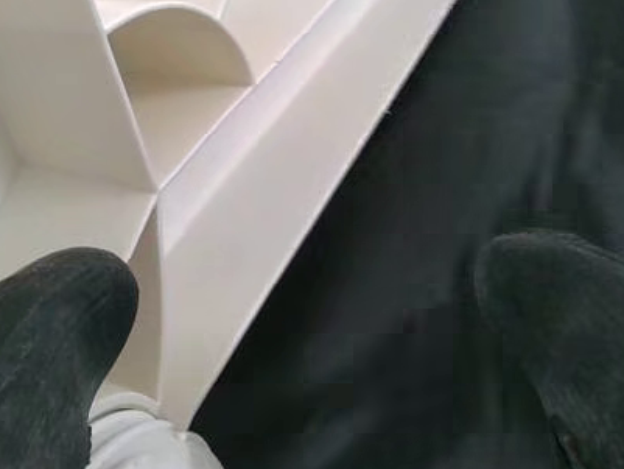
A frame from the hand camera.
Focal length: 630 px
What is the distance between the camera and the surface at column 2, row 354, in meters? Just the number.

0.063

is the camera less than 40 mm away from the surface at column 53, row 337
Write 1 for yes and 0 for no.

0

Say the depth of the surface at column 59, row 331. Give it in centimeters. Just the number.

7.2

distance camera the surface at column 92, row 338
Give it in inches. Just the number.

3.2

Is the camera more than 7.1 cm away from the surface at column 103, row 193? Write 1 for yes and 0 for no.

1

